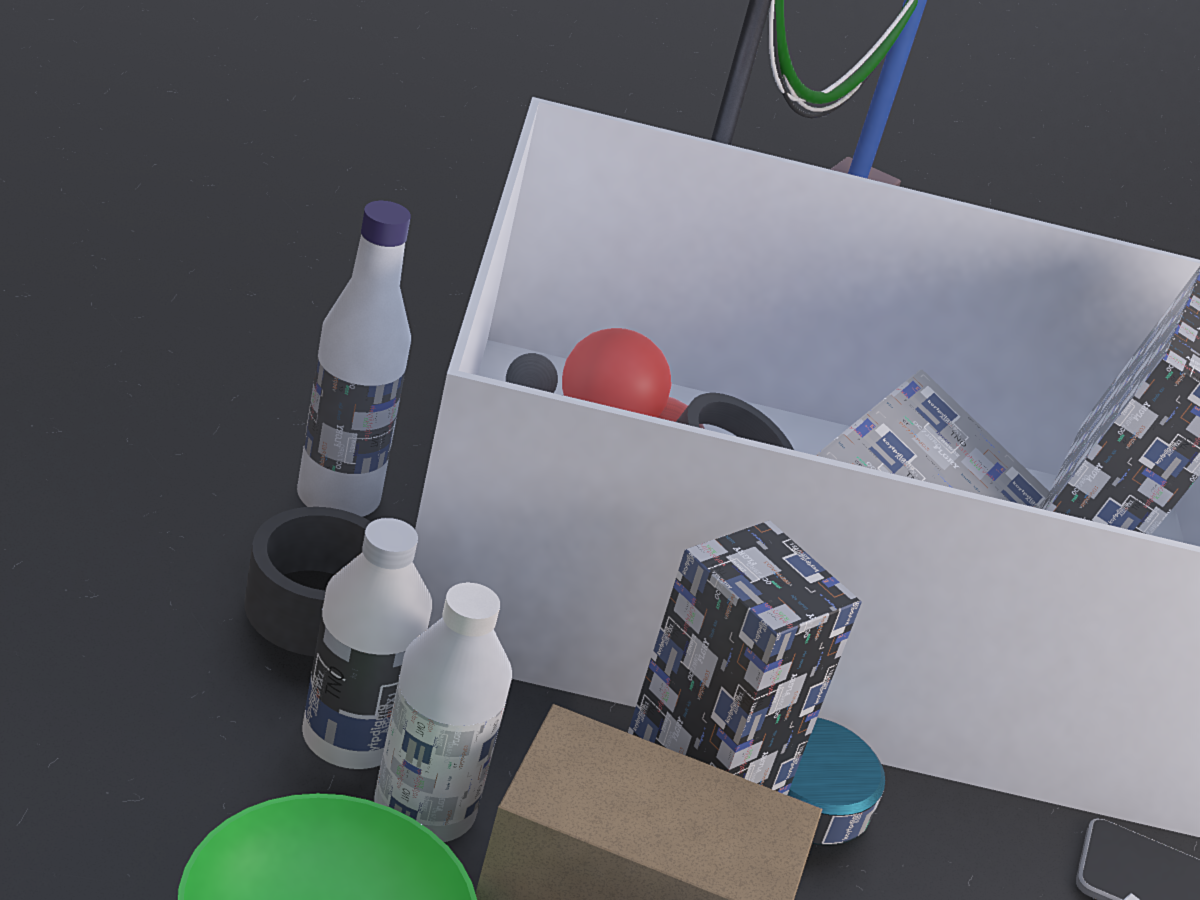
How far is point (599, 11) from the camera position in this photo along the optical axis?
7.152ft

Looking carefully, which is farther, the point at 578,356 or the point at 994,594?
the point at 578,356

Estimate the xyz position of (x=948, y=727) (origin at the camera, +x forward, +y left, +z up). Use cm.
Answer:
(122.3, -22.5, -17.9)

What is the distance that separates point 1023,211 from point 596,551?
98.5 cm

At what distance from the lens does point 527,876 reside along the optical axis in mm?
1029

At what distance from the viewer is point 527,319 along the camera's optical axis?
1540 millimetres

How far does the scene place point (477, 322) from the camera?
48.61 inches

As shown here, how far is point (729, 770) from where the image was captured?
1.081m

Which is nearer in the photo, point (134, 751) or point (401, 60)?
point (134, 751)

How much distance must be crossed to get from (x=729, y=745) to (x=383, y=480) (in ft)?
1.240

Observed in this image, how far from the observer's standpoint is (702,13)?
2243 mm

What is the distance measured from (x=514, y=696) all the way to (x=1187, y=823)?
0.453m

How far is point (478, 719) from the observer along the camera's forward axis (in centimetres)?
105.4

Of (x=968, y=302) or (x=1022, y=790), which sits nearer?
(x=1022, y=790)

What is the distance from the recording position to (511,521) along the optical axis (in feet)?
3.816

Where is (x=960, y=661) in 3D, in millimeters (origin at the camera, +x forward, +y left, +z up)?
(1191, -227, -133)

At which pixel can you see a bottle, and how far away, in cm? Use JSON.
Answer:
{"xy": [447, 715], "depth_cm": 104.6}

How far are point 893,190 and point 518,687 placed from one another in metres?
0.498
